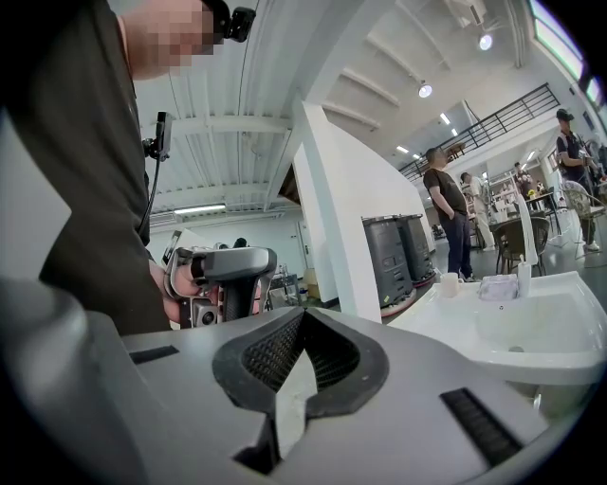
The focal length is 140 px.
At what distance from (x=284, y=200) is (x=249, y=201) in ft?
3.253

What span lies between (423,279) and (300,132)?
236.5cm

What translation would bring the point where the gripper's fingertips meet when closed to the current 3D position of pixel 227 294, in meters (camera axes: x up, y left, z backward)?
(-0.023, 0.099, -0.068)

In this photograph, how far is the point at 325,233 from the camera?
1.180 meters

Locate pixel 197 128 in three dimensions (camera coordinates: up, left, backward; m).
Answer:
(1.241, 1.203, -1.147)

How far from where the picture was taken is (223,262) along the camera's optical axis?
13.7 cm

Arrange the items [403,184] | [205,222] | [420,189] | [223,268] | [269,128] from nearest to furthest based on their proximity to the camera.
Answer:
1. [223,268]
2. [269,128]
3. [403,184]
4. [205,222]
5. [420,189]

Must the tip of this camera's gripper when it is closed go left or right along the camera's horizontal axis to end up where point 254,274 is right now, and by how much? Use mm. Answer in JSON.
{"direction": "left", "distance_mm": 46}

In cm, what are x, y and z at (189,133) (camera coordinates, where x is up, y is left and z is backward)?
(122.0, 133.4, -115.9)

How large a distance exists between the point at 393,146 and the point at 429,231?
501.7 centimetres

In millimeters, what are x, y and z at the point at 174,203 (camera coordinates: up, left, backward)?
(819, 3020, -2589)

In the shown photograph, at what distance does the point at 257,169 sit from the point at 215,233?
2.582 metres

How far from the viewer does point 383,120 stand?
472.4 centimetres

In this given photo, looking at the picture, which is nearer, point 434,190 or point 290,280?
point 434,190

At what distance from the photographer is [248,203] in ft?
12.690

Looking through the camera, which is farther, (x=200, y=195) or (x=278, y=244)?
(x=278, y=244)

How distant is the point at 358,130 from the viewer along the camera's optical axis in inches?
194.68

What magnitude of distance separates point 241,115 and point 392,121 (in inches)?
264.01

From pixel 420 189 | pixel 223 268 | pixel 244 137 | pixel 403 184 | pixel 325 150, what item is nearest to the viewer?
pixel 223 268

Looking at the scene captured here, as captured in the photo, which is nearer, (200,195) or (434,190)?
(434,190)

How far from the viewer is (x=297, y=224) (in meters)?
4.862

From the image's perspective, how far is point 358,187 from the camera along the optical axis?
2.292m

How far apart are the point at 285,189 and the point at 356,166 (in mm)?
1704

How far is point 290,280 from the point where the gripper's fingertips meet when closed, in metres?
2.092

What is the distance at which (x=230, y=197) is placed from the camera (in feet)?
11.153

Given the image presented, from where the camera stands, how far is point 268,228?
452.5 cm

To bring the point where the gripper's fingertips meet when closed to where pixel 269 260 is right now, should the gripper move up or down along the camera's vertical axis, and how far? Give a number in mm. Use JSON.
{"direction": "up", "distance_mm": 29}
